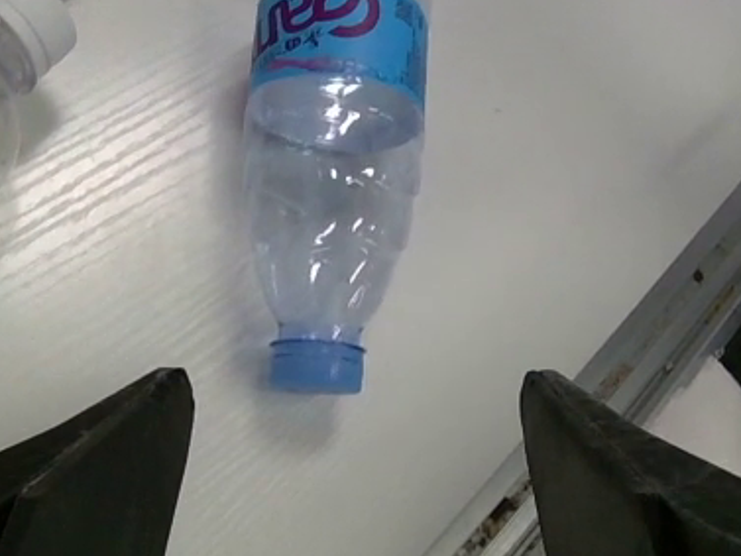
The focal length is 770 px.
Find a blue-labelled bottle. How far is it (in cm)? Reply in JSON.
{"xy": [335, 107], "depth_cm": 25.1}
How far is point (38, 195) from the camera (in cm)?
25.5
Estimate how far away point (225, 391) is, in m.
0.263
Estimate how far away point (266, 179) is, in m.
0.256
